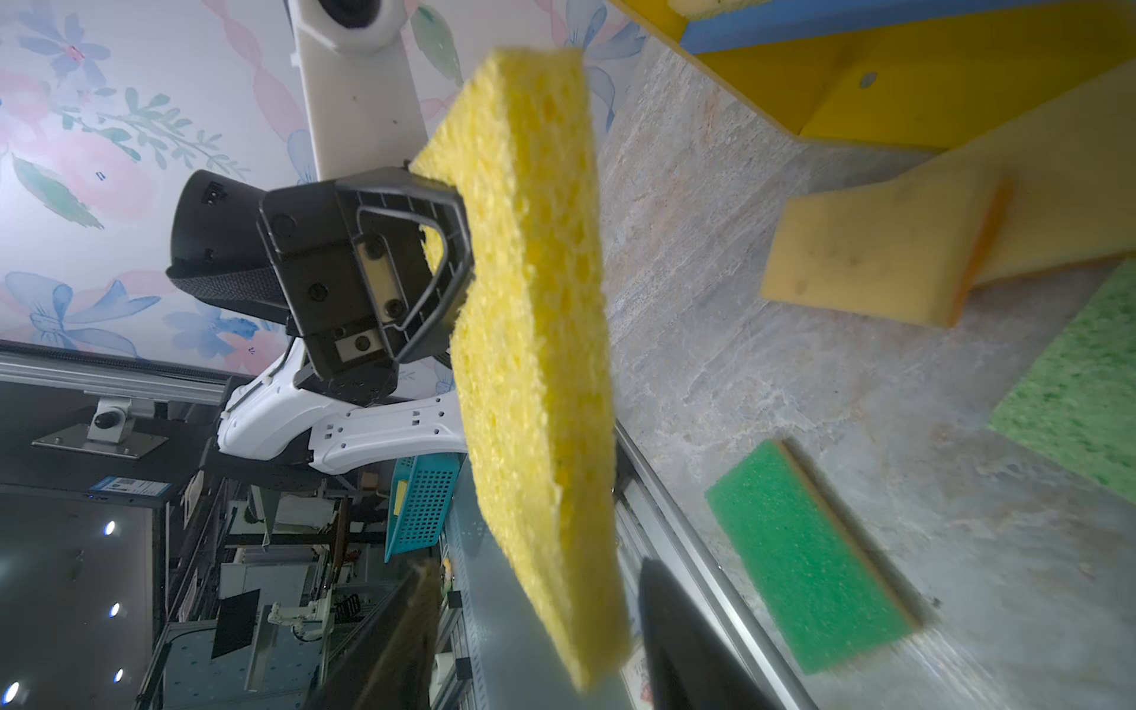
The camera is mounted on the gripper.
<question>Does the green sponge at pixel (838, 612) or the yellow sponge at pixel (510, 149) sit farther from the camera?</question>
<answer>the green sponge</answer>
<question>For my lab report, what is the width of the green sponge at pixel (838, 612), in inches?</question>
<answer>2.7 inches</answer>
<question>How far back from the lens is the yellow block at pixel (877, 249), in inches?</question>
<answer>8.7 inches</answer>
